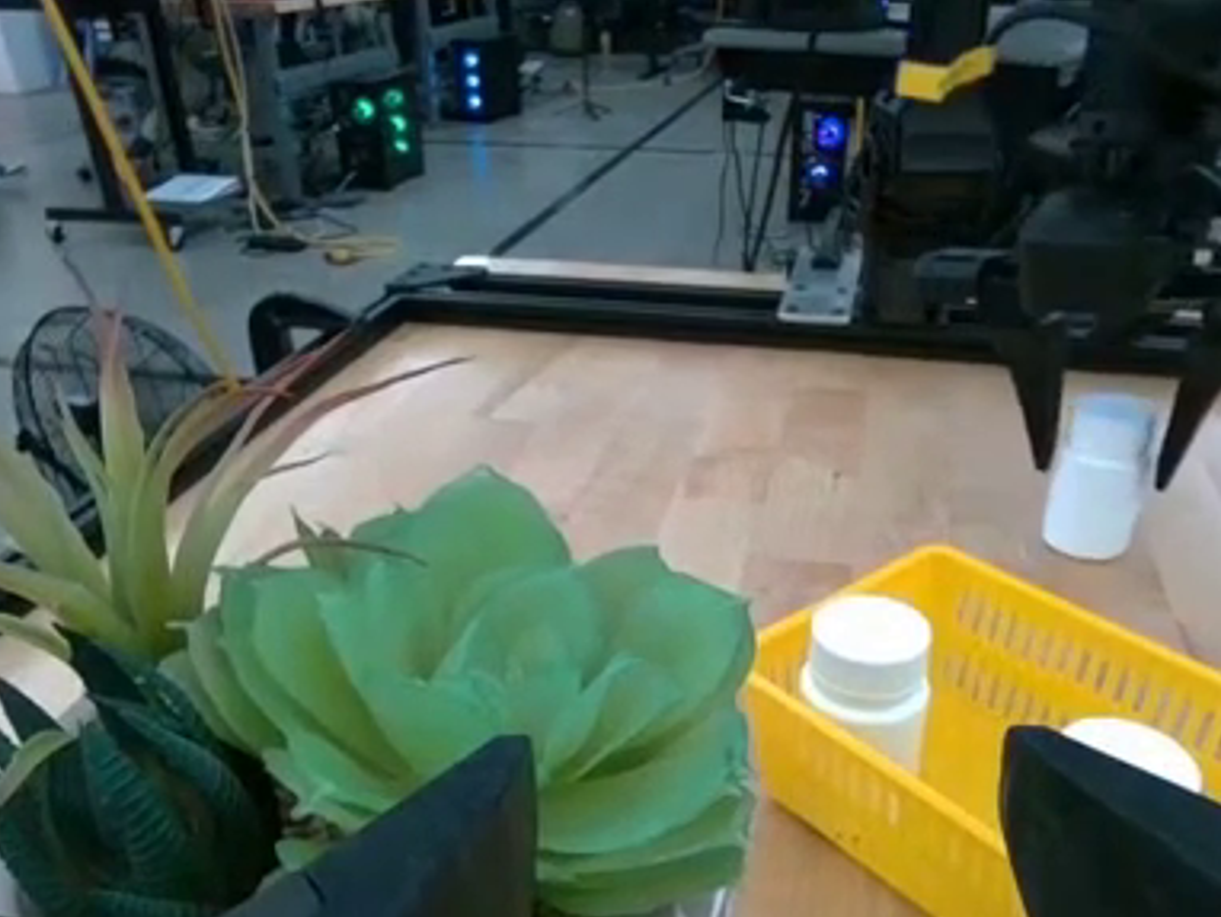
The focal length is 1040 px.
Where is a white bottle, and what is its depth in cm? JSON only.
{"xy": [867, 634], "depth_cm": 31.1}
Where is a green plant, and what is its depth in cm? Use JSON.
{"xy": [372, 662], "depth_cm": 16.2}
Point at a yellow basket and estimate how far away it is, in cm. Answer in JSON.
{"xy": [1030, 662], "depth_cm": 36.8}
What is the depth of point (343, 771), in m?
0.15
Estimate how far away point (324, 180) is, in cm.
451.0
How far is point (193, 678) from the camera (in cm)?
15.9
